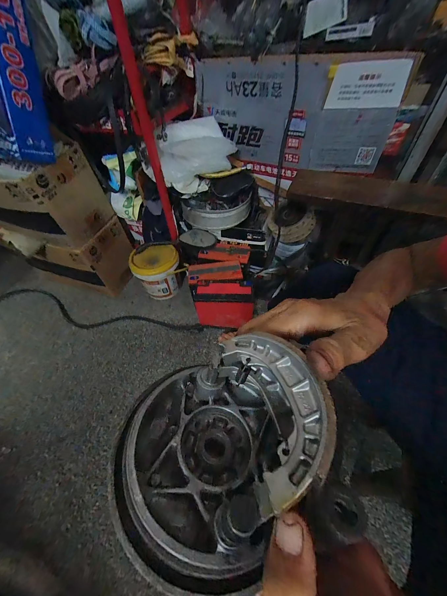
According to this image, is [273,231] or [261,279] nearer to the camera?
[273,231]

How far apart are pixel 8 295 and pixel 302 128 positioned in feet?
4.287

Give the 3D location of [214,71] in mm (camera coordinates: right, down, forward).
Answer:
(-25, -651, 661)

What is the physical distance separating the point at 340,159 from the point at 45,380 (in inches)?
46.45

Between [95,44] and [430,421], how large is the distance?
112.4 centimetres

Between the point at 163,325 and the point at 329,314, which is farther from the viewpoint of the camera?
the point at 163,325

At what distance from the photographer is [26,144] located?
0.553 meters

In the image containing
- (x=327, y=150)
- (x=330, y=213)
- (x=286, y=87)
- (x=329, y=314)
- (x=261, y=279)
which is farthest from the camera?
(x=261, y=279)

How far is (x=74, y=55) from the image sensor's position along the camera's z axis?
1.995ft

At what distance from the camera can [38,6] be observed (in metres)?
0.521

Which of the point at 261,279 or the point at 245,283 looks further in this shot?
the point at 261,279

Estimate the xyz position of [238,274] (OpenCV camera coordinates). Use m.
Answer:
(0.050, -0.080, 0.769)

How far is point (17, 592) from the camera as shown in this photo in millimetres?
387

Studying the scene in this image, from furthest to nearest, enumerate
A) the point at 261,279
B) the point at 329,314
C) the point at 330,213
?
the point at 261,279 → the point at 330,213 → the point at 329,314

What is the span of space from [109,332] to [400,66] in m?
1.115

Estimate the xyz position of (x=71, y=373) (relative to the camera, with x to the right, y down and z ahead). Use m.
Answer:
(-0.500, 0.250, 0.756)

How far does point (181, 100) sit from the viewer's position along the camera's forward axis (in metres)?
0.728

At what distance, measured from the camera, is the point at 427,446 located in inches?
14.79

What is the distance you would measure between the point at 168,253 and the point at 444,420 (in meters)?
0.835

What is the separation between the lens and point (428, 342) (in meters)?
0.439

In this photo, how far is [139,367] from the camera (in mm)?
751

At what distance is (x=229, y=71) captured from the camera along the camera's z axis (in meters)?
0.652

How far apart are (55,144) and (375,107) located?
867mm
